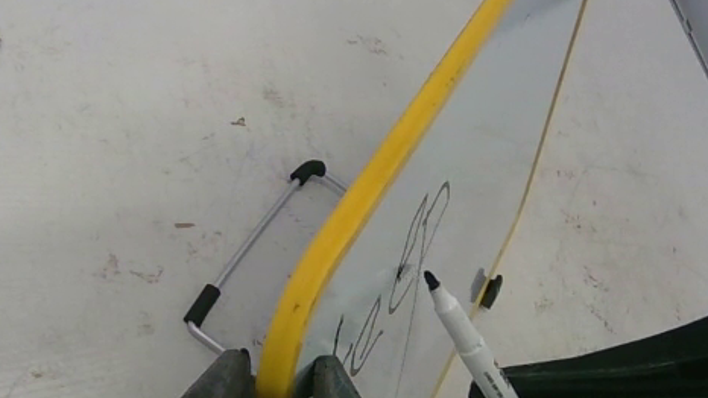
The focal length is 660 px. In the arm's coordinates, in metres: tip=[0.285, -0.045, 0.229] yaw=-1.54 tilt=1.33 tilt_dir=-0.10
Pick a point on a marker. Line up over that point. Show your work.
Marker: at (471, 348)
Where the gripper would land: (282, 366)
Gap right in the picture ≈ 0.087 m
Gap up in the picture ≈ 0.029 m
Picture right, in the arm's axes = (cos(yaw), sin(yaw)) = (cos(-1.54), sin(-1.54)) = (0.031, -1.000)
Picture up, in the arm's axes = (-sin(yaw), cos(yaw)) = (1.000, 0.031)
Move = gap right × picture right + gap up × picture up = 0.087 × (0.031, -1.000) + 0.029 × (1.000, 0.031) = (0.032, -0.086) m
Goal = tip + move = (0.285, -0.045) + (0.032, -0.086) = (0.317, -0.131) m
Length of the move = √(0.032² + (-0.086)²) = 0.092 m
Already lined up (within 0.02 m)? 0.092 ≥ 0.02, so no
